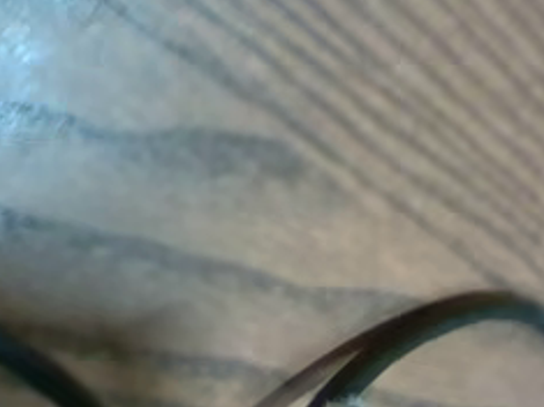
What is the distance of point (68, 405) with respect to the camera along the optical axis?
0.350ft

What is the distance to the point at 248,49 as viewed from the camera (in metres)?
0.116

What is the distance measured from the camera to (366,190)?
13.7 cm

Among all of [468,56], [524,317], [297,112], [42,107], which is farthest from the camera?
[524,317]

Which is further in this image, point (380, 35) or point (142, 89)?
point (380, 35)

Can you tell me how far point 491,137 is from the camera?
0.155 metres

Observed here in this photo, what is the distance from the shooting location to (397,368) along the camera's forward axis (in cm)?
15.2

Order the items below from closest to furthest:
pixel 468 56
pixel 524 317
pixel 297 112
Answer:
pixel 297 112 → pixel 468 56 → pixel 524 317

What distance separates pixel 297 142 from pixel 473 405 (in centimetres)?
7.7

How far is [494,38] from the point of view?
150 millimetres

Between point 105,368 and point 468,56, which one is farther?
point 468,56

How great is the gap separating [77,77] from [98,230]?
0.87 inches

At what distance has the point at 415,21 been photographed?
13.7 cm

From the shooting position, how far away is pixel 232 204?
0.392ft

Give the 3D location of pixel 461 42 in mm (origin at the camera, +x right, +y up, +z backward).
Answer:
(33, 29, -145)

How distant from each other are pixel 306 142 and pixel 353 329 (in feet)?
0.122

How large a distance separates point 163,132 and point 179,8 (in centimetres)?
1.8

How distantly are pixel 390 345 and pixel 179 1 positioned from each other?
0.249ft

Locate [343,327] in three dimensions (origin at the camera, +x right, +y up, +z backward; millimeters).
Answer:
(12, -22, -140)

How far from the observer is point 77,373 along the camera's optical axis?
0.355ft

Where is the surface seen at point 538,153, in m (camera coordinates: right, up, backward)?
(0.052, 0.010, -0.165)

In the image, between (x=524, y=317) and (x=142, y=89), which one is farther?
(x=524, y=317)

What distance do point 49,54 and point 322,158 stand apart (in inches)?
2.03
